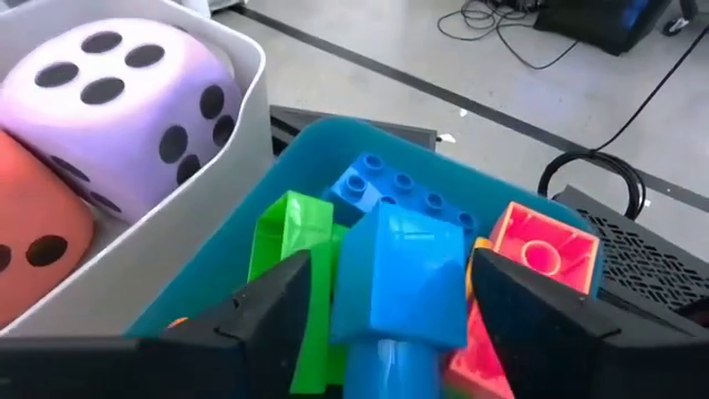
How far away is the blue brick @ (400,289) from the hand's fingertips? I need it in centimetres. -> 2.1
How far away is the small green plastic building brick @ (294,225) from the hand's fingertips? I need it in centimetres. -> 3.1
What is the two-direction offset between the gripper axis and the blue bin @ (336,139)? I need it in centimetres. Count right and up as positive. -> -1.9, 2.5
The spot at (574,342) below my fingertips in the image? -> yes
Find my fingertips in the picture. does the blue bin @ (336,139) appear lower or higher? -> higher
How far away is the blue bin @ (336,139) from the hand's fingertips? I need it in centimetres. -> 7.4
